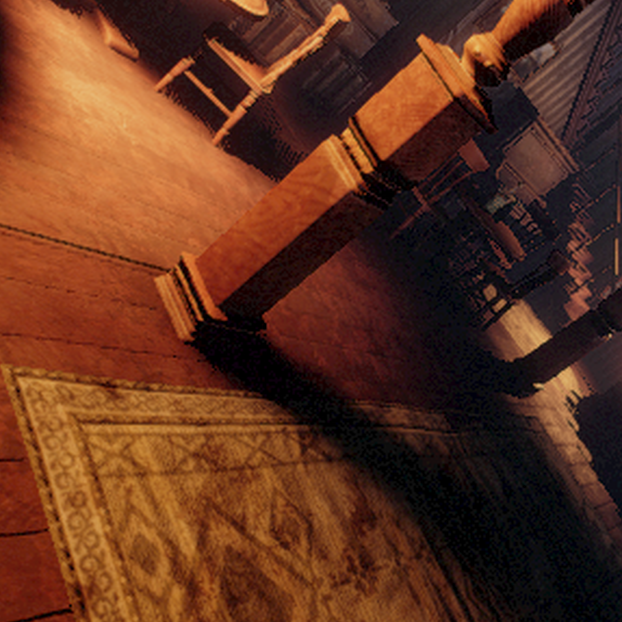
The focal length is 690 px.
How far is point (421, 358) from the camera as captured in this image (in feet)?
17.8

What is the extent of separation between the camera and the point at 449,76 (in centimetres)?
268

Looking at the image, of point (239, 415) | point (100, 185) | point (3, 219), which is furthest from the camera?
point (100, 185)

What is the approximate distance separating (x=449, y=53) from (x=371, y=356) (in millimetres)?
2380

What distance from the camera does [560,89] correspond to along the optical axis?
9.39 m

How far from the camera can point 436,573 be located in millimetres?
3493

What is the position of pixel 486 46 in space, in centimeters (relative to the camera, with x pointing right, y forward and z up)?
(70, 271, 104)

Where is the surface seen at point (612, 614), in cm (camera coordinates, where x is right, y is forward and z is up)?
(231, 489, -234)

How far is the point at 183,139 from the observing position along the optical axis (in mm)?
4712

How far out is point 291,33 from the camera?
6983 millimetres

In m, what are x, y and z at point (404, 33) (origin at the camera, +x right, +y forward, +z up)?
(1.13, 8.12, 3.19)

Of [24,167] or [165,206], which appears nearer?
[24,167]

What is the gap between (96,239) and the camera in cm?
331

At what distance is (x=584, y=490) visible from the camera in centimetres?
650

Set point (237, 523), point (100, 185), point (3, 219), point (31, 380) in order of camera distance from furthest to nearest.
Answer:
point (100, 185) > point (3, 219) > point (237, 523) > point (31, 380)

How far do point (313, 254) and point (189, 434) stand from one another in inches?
37.2

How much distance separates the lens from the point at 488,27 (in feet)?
25.8

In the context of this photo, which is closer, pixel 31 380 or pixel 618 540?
pixel 31 380

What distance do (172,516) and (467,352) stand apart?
4384mm

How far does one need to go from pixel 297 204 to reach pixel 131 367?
3.12ft

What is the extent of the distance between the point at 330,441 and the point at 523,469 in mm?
2600

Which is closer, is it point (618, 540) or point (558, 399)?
point (618, 540)

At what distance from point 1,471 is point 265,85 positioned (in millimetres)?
3273
